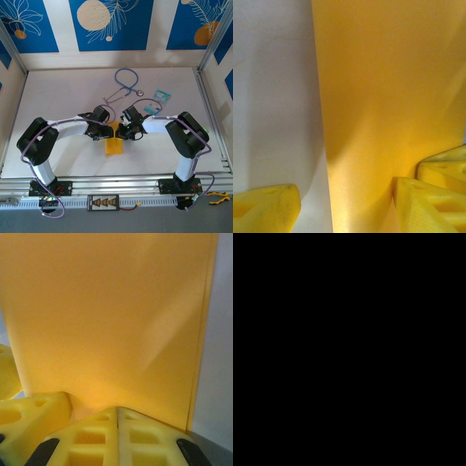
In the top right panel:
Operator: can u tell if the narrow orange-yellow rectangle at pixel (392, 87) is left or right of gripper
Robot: Right
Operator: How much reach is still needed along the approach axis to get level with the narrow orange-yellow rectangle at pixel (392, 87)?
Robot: Approx. 14 millimeters
